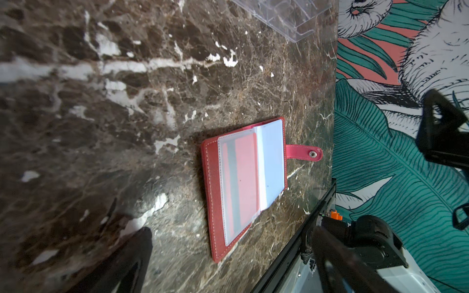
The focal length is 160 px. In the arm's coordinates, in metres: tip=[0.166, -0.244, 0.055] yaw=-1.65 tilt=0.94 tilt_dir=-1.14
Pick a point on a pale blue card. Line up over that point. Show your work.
Pale blue card: at (272, 162)
Spot straight below the gripper: (181, 212)
Error right in the image: about 0.126 m
Error up in the image: about 0.019 m
Image right, in the arm's axes = (cos(yaw), sin(yaw)) = (cos(-1.65), sin(-1.65)) = (-0.079, -0.997)
Image up, in the arm's axes = (-sin(yaw), cos(yaw)) = (0.997, -0.079)
Move = error right * image right + error up * image up = 0.126 * (-0.079, -0.997) + 0.019 * (0.997, -0.079) = (0.009, -0.127) m
New position = tip + move = (0.166, -0.244) + (0.009, -0.127) = (0.175, -0.371) m
Length of the move = sqrt(0.009^2 + (-0.127)^2) = 0.127 m
Already lined up (within 0.02 m)? 0.127 >= 0.02, so no
